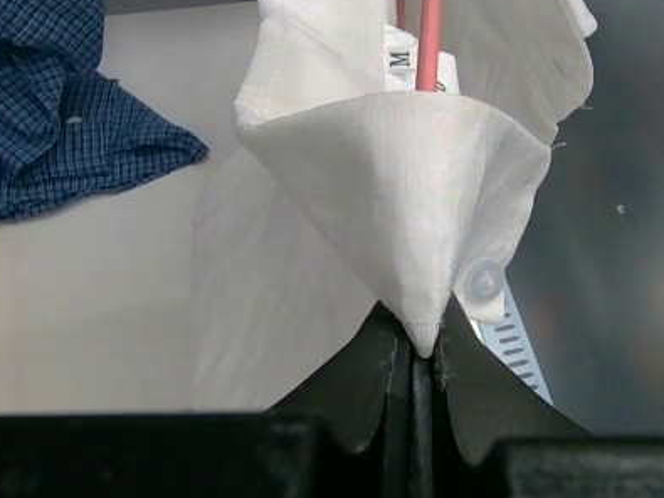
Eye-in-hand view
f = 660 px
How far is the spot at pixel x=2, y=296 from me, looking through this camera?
about 0.576 metres
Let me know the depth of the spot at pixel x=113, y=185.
about 0.627 metres
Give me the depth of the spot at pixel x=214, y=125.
about 0.666 metres
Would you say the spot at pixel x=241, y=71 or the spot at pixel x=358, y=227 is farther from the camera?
the spot at pixel x=241, y=71
